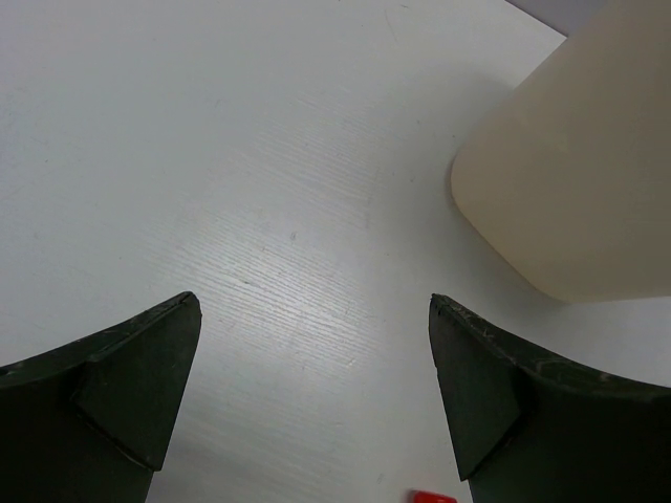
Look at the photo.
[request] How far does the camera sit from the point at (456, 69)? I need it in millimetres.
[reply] 404
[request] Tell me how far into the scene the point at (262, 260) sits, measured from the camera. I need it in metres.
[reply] 0.313
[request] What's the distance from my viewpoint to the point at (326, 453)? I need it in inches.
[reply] 11.5
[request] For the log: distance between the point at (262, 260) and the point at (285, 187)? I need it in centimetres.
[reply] 6.4
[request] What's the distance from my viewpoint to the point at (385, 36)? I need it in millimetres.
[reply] 392
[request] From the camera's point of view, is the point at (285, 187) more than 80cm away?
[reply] no
